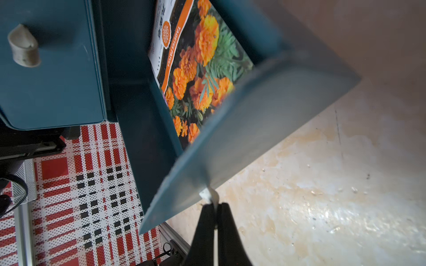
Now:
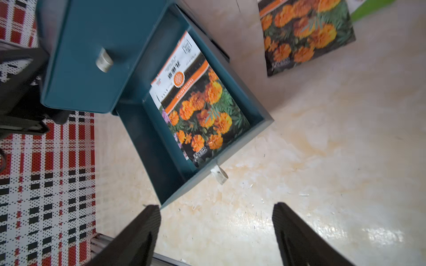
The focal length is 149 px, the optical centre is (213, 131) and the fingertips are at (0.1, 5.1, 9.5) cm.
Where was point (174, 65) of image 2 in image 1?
[161, 13]
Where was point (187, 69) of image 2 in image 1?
[172, 11]
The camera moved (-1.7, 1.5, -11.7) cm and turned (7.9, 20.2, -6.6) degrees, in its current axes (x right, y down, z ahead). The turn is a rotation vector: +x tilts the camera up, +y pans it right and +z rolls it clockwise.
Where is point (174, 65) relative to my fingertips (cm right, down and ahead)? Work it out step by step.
In image 1: (161, 13)
Lens distortion: small
Corrected for the turn = (161, 13) rotated by (-7.9, -20.2, 6.6) degrees = (116, 17)
Disparity in x = 116 - 174 = -58 px
Pixels from centre = 116 - 213 = -97 px
Depth = (focal length * move right - pixels from centre * move ahead) / disparity = (149 * (-1.7) - (-97) * (-11.7)) / (-58) = (-253.3 - 1134.9) / (-58) = -1388.2 / (-58) = 23.9 cm
Right of the camera: about -6.2 cm
Down from the camera: about -9.8 cm
From the fingertips = (right, down, depth) - fingertips = (-6.2, -9.8, 23.9) - (0.1, 5.1, 9.5) = (-6.3, -14.9, 14.4) cm
Would closing now pinch that exact spot? no
